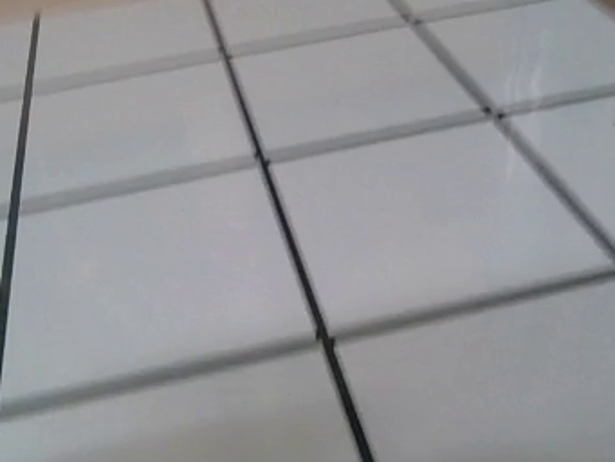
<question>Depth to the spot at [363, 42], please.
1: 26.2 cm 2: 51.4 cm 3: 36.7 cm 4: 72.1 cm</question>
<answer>3</answer>
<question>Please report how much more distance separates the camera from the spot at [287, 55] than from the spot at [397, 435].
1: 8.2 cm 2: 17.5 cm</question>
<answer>2</answer>
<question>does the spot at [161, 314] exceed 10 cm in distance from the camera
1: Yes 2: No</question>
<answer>1</answer>
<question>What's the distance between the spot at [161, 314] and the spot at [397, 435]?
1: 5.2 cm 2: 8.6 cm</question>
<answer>2</answer>
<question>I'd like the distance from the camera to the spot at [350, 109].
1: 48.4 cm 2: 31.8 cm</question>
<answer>2</answer>
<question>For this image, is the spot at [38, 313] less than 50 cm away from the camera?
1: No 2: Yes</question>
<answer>2</answer>
